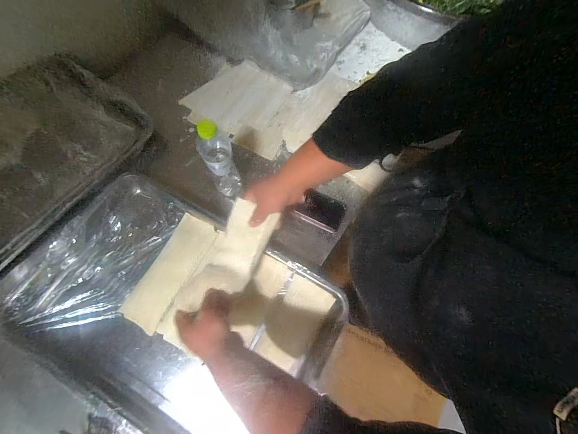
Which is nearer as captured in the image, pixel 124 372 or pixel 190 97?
pixel 124 372

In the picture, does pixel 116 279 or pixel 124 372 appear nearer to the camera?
pixel 124 372

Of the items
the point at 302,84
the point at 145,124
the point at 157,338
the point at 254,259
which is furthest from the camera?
the point at 302,84

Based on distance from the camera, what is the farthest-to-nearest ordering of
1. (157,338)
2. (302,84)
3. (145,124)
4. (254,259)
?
(302,84)
(145,124)
(157,338)
(254,259)

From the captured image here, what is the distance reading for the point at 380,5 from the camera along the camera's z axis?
74.4 cm

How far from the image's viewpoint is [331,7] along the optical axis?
84.6cm

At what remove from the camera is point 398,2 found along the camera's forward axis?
2.271 feet

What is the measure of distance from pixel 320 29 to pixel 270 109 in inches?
13.77

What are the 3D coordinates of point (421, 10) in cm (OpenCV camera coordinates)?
(34.9, -54.5, 67.6)

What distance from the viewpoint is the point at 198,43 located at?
0.73m

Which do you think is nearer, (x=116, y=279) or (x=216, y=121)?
(x=116, y=279)

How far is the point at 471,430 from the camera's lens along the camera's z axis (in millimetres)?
257

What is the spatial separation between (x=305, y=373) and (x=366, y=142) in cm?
44.3

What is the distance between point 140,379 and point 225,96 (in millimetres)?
712

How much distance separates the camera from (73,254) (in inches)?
20.61

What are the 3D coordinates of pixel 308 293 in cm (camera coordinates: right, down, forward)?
(4.1, 16.3, 55.1)

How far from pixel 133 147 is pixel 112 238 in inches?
9.83

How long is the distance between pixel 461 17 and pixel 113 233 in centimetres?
101.5

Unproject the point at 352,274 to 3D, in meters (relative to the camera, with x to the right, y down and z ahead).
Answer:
(0.119, 0.109, 0.485)

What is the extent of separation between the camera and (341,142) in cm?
40.5

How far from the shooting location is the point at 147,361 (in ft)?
1.71

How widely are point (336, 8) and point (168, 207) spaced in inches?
32.64

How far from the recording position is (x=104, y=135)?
2.107 ft
